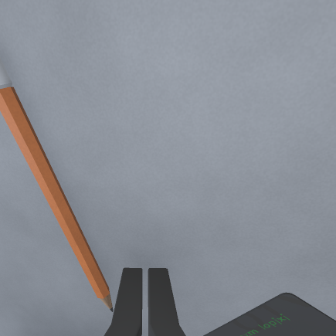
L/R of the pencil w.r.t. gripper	left
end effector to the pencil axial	0.4 inches
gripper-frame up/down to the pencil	up: 2.0 inches
